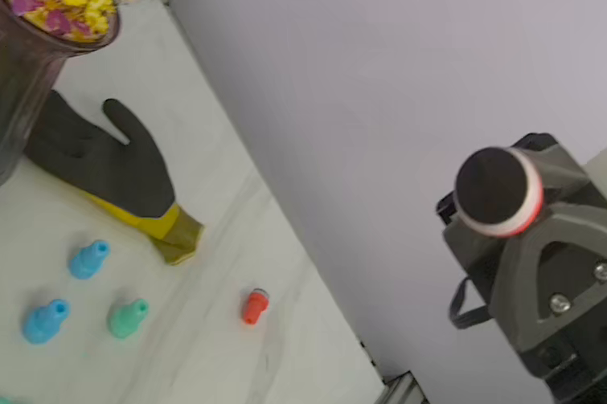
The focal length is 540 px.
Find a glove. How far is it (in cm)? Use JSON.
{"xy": [119, 173], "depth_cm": 60.2}
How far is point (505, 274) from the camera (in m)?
0.21
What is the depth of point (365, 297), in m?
0.86
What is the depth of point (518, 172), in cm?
18.3
